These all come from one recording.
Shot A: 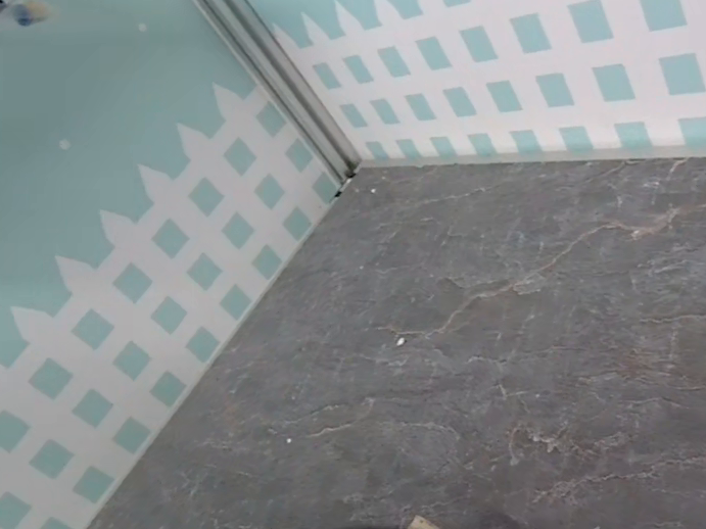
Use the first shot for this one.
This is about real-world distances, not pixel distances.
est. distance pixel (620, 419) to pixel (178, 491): 16 inches
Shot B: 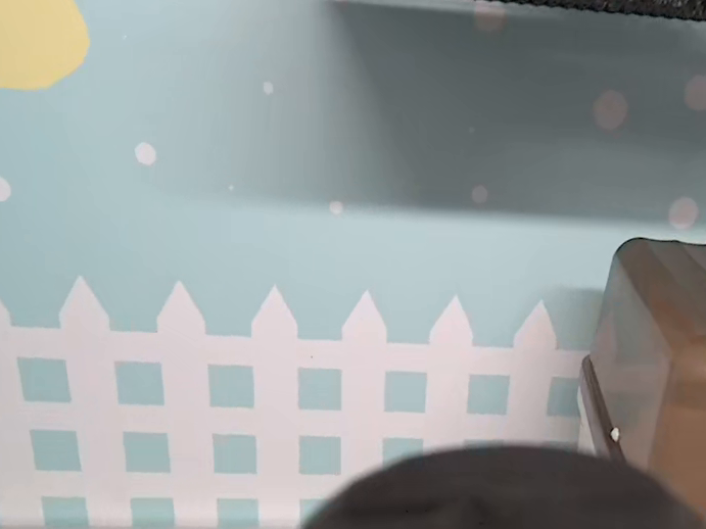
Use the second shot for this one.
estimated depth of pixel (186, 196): 18 inches
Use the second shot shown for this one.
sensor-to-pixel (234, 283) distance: 19 inches
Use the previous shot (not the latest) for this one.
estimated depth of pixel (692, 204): 18 inches
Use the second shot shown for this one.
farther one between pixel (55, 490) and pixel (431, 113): Pixel (55, 490)
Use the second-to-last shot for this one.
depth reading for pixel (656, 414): 14 inches
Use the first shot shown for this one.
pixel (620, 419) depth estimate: 15 inches
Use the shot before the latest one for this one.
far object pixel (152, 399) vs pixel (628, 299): Pixel (152, 399)
